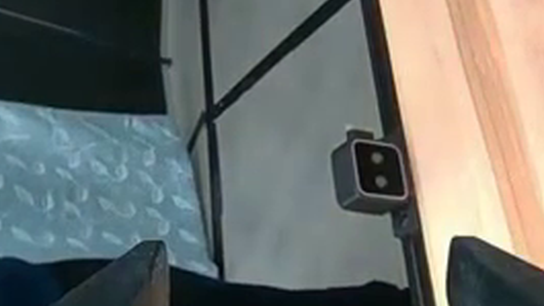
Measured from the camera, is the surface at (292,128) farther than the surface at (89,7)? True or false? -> false
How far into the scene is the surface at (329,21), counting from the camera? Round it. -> 2.1 metres
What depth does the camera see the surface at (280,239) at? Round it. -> 2.1 metres
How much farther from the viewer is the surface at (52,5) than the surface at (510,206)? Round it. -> 2.3 metres
